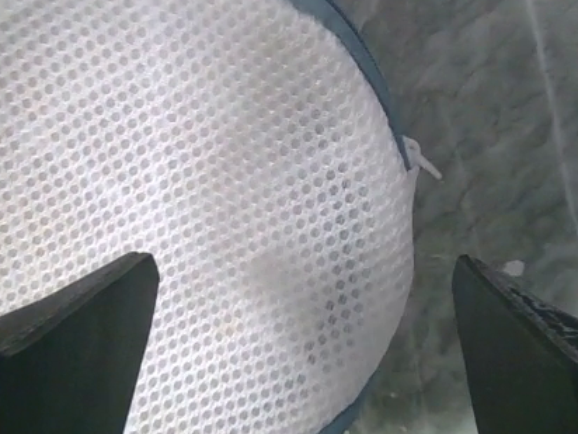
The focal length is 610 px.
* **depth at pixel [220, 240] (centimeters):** 17.6
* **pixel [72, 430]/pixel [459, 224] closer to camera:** pixel [72, 430]
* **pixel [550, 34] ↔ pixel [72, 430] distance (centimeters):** 21.7
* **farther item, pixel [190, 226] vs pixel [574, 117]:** pixel [574, 117]
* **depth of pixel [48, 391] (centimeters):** 9.6
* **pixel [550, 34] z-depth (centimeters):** 23.1
